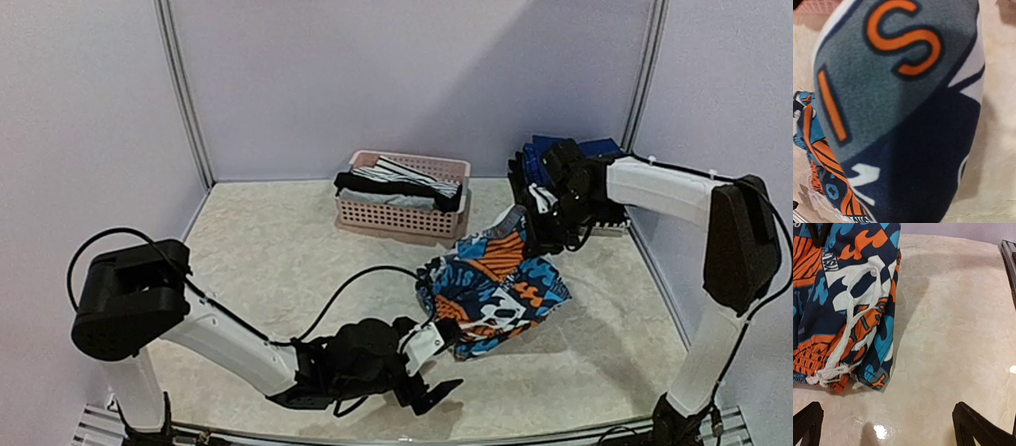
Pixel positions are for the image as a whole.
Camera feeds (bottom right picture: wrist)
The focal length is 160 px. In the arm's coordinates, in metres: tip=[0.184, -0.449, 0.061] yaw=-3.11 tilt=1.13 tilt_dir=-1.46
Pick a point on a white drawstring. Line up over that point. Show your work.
White drawstring: at (849, 330)
Going straight down, the gripper lands at: (896, 423)
Error right in the picture ≈ -0.033 m
Error up in the picture ≈ 0.070 m
Picture right, in the arm's axes = (cos(yaw), sin(yaw)) = (cos(-3.11), sin(-3.11)) = (-1.000, -0.032)
Picture up, in the arm's axes = (-sin(yaw), cos(yaw)) = (0.032, -1.000)
Move = error right * picture right + error up * picture up = -0.033 * (-1.000, -0.032) + 0.070 * (0.032, -1.000) = (0.035, -0.069) m
Goal = tip + move = (0.184, -0.449) + (0.035, -0.069) = (0.219, -0.518) m
Distance to move = sqrt(0.035^2 + (-0.069)^2) = 0.077 m
Lined up before the move (within 0.02 m)? 0.077 >= 0.02, so no
